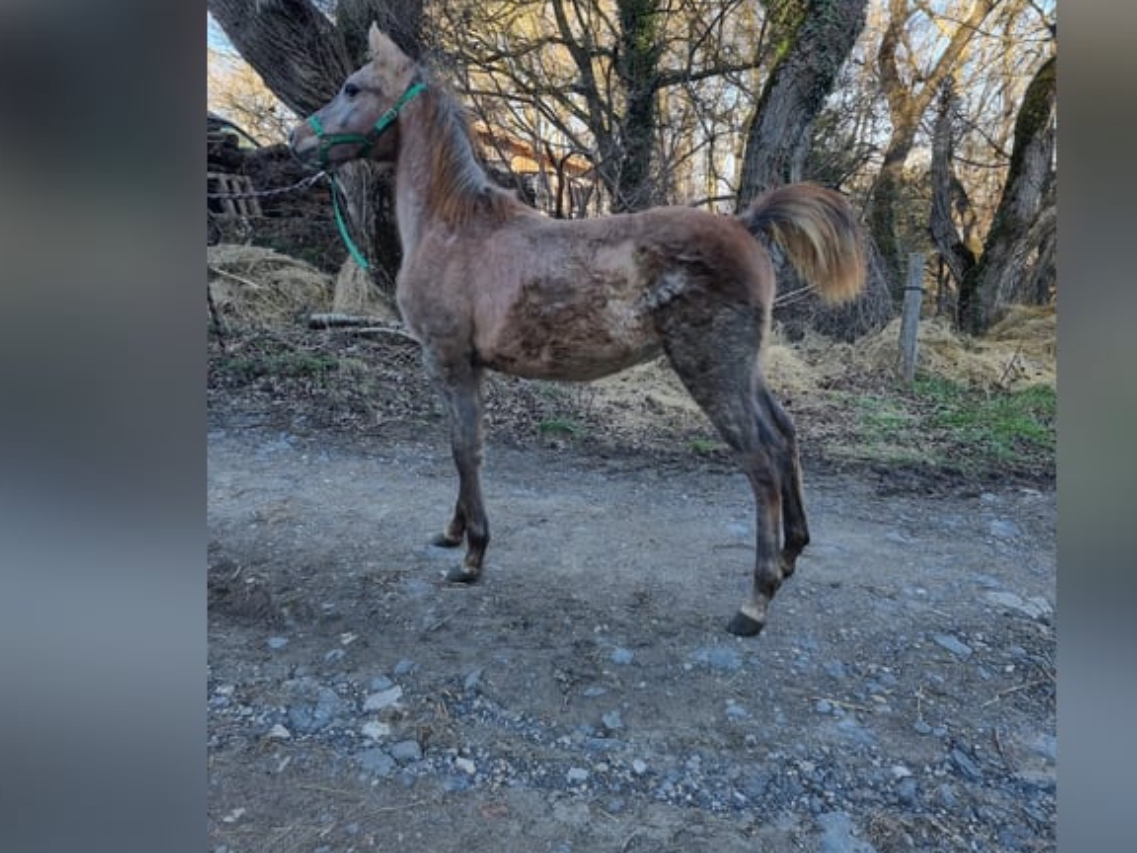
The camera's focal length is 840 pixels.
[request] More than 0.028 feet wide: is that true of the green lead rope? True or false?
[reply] True
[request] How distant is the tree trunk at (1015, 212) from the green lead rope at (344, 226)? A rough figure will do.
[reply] Estimated: 13 feet.
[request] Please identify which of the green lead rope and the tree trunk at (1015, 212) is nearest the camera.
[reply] Closer: the green lead rope
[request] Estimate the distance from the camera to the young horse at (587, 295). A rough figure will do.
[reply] The young horse at (587, 295) sits about 6 feet away.
